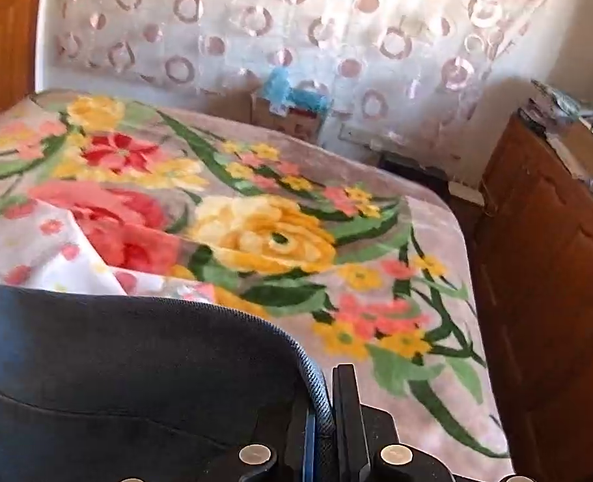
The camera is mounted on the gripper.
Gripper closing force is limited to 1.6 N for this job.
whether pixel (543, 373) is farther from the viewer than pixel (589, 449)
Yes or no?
yes
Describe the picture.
A black gripper holds the edge of a dark blue fabric over a bed with a colorful cover, with a curtain and wooden furniture around it.
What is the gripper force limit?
The gripper force limit is 1.6 N.
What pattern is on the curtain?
Circles and rings
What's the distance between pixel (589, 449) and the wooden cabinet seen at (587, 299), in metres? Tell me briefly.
Just about 0.43m.
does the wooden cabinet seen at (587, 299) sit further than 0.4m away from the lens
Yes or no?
yes
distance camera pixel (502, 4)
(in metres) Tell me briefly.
That's 1.35m.
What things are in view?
A bed with a floral cover, a piece of dark denim-like fabric, a patterned curtain, wooden furniture, a box with something blue on it, and black gripper jaws.
